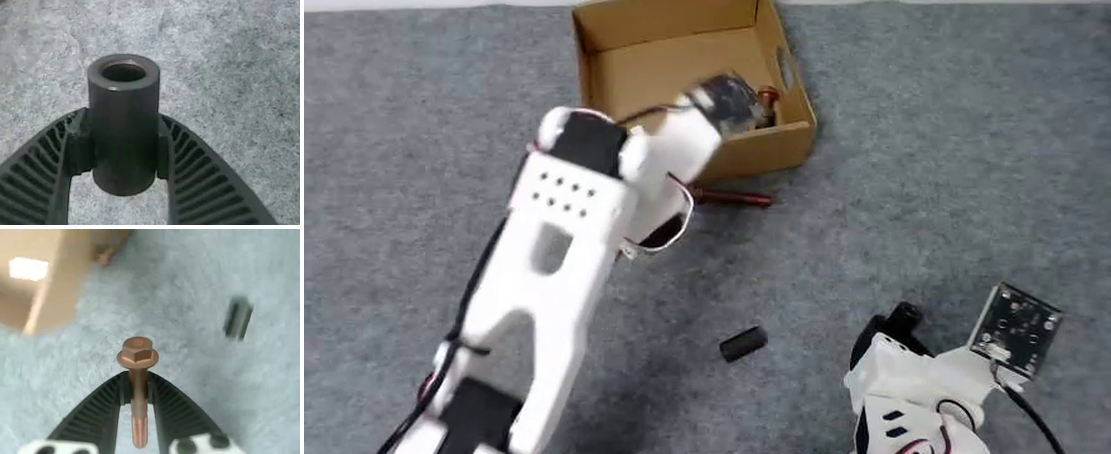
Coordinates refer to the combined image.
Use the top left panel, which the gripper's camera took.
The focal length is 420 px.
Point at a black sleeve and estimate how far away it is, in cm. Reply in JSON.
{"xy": [122, 101], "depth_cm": 11.1}
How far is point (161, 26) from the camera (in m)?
0.250
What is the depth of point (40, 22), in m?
0.274
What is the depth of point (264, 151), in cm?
21.0
